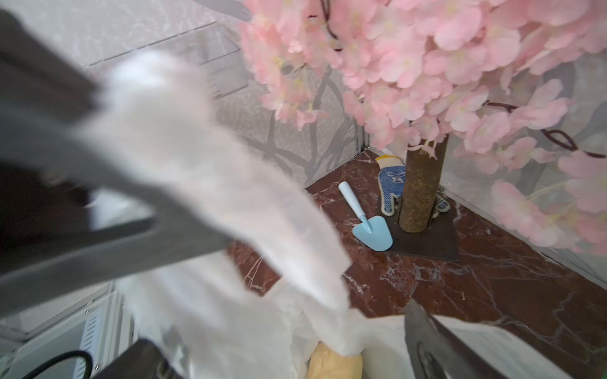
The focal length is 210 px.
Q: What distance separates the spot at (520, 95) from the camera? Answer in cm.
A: 19.3 cm
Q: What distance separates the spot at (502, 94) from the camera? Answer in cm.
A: 19.8 cm
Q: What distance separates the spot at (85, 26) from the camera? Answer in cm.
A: 32.3 cm
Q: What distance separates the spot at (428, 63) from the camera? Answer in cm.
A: 16.7 cm
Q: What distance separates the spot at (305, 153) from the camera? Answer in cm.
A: 63.9 cm
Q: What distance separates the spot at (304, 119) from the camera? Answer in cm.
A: 21.6 cm
